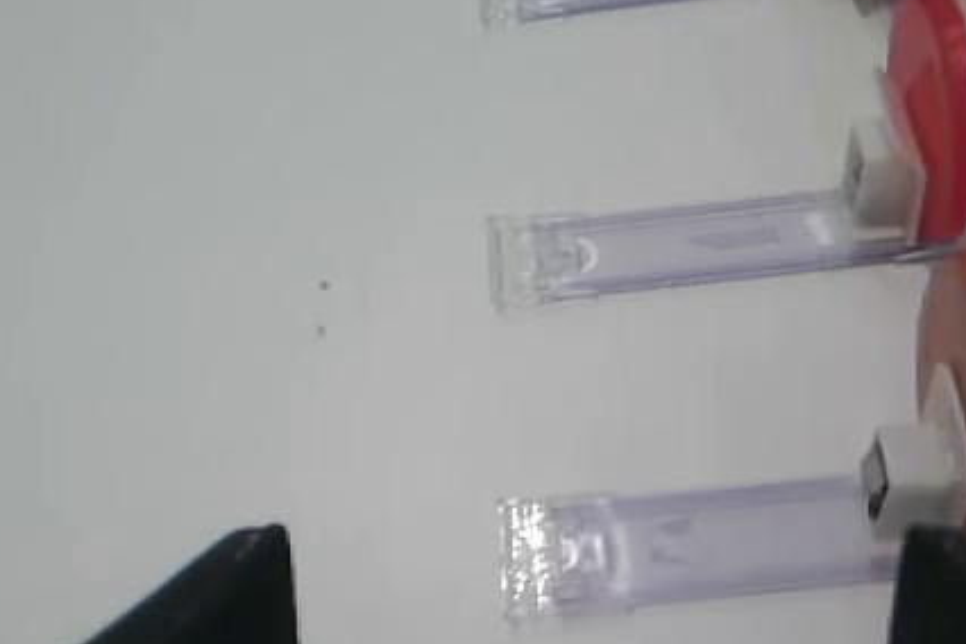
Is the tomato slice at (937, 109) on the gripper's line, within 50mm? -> no
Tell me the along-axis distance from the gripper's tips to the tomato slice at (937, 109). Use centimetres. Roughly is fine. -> about 23cm
